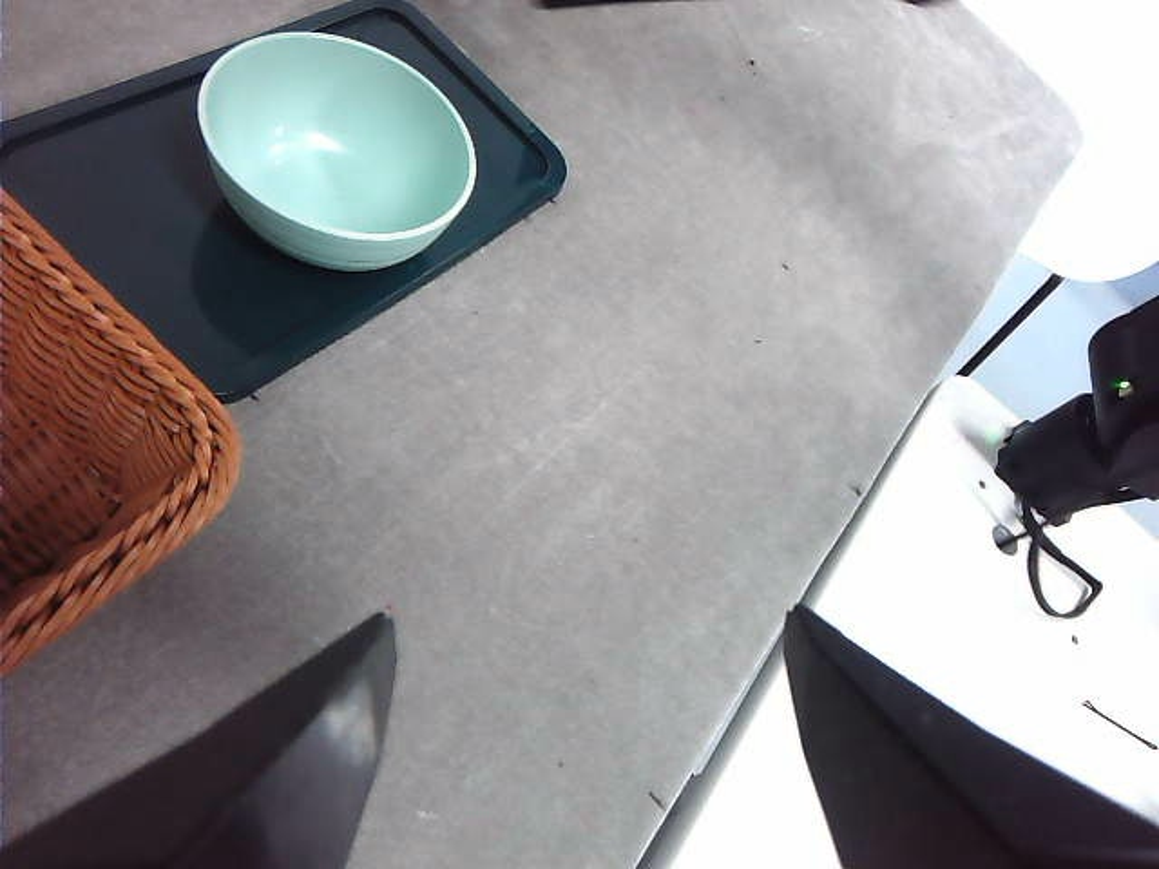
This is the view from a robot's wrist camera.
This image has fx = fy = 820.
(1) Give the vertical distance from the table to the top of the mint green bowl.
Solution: About 0.055 m
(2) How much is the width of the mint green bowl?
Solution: About 0.124 m
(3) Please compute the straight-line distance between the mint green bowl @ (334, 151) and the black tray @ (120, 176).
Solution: About 0.101 m
